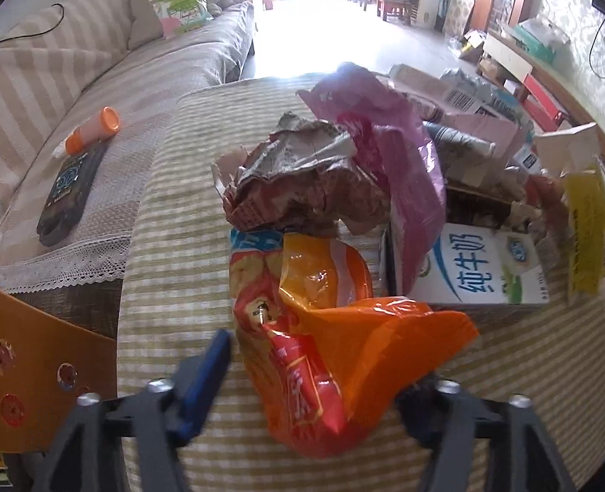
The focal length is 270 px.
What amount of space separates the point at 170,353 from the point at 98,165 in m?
0.376

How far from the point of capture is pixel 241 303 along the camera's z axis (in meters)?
0.110

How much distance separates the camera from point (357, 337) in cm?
7.6

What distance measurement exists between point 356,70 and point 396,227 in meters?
0.118

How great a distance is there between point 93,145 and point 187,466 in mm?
486

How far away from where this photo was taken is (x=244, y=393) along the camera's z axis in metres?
0.133

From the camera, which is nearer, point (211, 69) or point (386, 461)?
point (386, 461)

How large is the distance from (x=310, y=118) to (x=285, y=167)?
160 mm

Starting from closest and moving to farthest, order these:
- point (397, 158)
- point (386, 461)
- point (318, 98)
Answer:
point (397, 158) → point (386, 461) → point (318, 98)

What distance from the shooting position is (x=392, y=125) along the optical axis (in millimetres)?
136

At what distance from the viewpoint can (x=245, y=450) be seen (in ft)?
0.381

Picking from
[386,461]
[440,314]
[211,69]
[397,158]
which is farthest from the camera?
[211,69]

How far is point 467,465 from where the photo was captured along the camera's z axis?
0.124ft

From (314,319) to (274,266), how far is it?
3.6 centimetres

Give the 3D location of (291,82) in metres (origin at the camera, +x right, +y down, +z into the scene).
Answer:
(-0.014, -0.205, 0.290)

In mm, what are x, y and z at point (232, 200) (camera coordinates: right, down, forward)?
(-35, -23, 129)

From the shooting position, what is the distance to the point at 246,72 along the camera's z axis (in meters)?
1.231

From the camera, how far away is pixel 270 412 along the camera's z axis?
0.103 m

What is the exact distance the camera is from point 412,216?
3.71 inches

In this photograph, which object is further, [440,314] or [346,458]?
[346,458]

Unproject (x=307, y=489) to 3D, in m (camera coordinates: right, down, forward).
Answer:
(0.002, 0.135, 0.103)

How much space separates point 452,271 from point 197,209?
0.594ft

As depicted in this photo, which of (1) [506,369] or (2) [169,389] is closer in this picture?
(2) [169,389]
